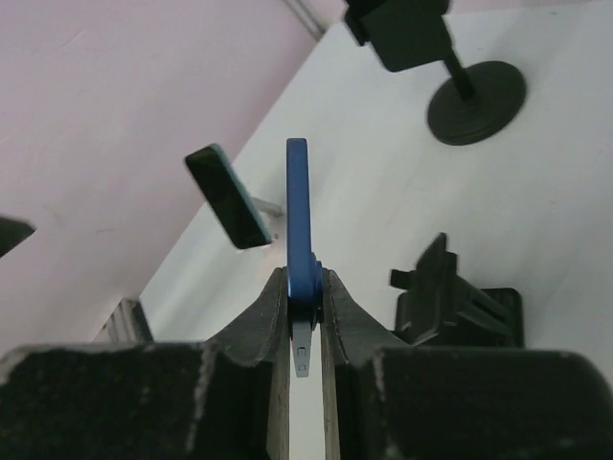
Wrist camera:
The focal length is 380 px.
sensor-to-point column 259, row 239 distance - 498 millimetres
d_depth(point column 377, row 174, point column 442, row 417) - 459 millimetres
point column 231, row 434 or point column 159, row 117 nearer camera - Point column 231, row 434
estimated depth of point column 94, row 276 - 777 millimetres
point column 596, row 315 distance from viewpoint - 273 millimetres
distance point column 596, row 315 to point column 259, row 239 - 362 millimetres
